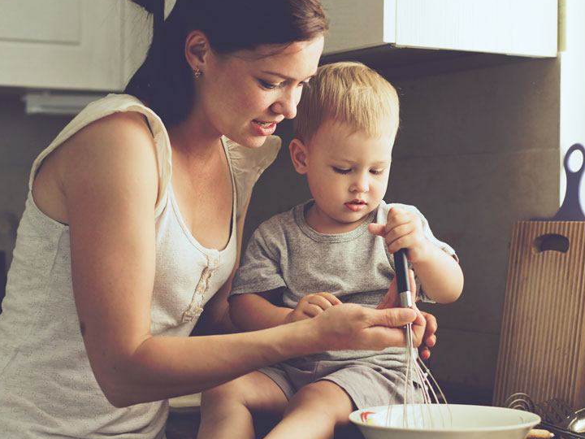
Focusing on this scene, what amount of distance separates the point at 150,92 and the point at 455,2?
51 cm

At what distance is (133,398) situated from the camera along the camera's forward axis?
3.39 ft

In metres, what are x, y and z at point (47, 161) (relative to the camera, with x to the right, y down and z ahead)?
(-0.30, -0.07, 1.09)

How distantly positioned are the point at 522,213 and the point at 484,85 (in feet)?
0.82

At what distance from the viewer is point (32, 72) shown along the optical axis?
6.79 feet

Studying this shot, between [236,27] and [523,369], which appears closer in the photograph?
[236,27]

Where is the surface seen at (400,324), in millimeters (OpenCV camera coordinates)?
(126, 123, 1035)

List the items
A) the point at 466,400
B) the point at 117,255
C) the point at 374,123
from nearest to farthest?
the point at 117,255 < the point at 374,123 < the point at 466,400

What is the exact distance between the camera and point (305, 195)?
202cm

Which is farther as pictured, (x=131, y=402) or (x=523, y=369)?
(x=523, y=369)

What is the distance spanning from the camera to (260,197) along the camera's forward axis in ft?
7.19

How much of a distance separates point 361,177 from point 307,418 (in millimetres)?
369

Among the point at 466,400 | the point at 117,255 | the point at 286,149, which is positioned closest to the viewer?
the point at 117,255

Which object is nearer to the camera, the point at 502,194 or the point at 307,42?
the point at 307,42

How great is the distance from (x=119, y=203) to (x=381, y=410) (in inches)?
16.2

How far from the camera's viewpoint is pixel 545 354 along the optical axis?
54.6 inches

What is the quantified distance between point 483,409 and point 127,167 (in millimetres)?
520

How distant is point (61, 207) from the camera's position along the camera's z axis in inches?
42.9

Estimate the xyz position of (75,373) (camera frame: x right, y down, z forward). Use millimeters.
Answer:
(-272, 193, 1119)

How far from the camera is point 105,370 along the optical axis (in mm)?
1014

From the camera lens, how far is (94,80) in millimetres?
2131

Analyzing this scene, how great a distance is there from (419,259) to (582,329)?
1.07 ft

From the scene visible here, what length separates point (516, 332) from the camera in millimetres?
1440
